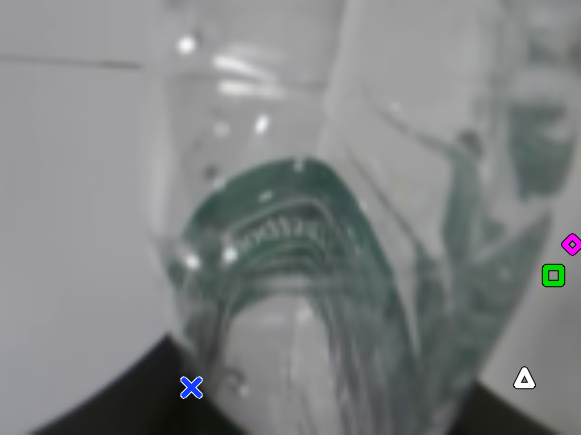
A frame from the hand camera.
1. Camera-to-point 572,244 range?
19.0 centimeters
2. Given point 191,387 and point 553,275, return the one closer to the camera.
Point 191,387
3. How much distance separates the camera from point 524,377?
21.6 centimeters
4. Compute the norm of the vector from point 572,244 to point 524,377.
7.2 centimeters
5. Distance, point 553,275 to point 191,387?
18.2 centimeters
